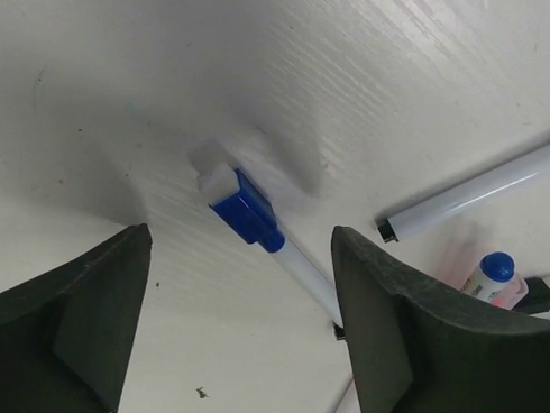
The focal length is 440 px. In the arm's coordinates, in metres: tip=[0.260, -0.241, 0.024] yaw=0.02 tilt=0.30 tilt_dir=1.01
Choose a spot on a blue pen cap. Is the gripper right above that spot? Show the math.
Blue pen cap: pixel (245, 210)
Where the gripper would land: (239, 235)
Gap right in the image ≈ 0.002 m
Gap up in the image ≈ 0.011 m
Image right, in the arm's axes = (cos(yaw), sin(yaw)) = (cos(0.02), sin(0.02)) = (1.000, 0.020)
Image up, in the arm's axes = (-sin(yaw), cos(yaw)) = (-0.020, 1.000)
Move = gap right · image right + gap up · image up = 0.002 · (1.000, 0.020) + 0.011 · (-0.020, 1.000) = (0.002, 0.011) m
Target = tip + move = (0.260, -0.241) + (0.002, 0.011) = (0.262, -0.230) m
Length of the move = √(0.002² + 0.011²) = 0.011 m
Lined up (within 0.02 m)? 0.011 < 0.02, so yes
